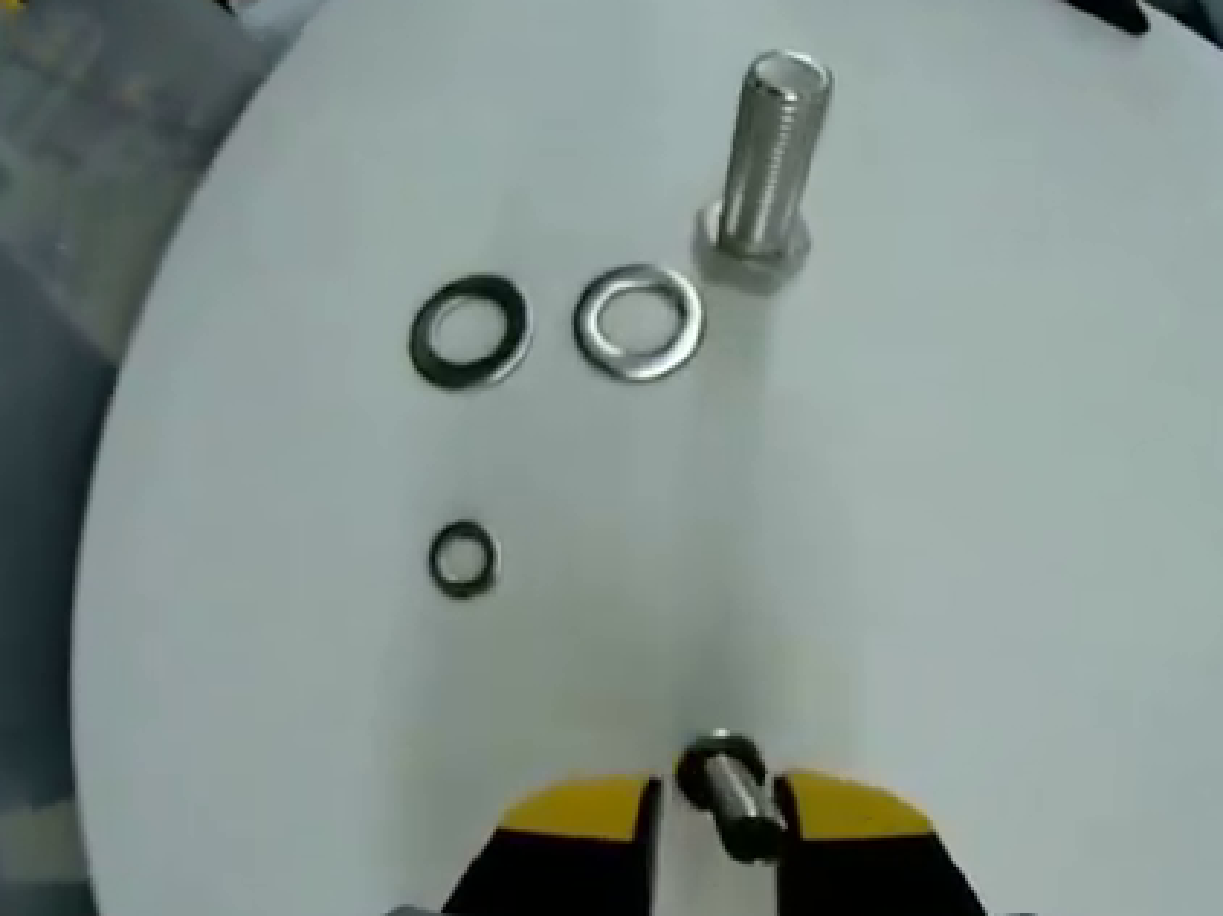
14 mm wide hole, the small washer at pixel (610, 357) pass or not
No
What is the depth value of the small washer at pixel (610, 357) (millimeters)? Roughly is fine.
153
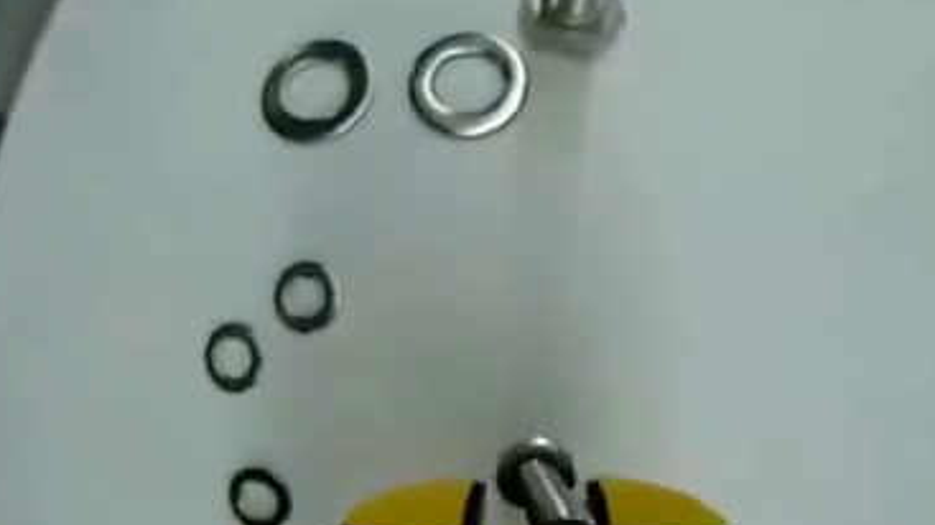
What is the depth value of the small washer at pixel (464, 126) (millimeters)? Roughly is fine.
149
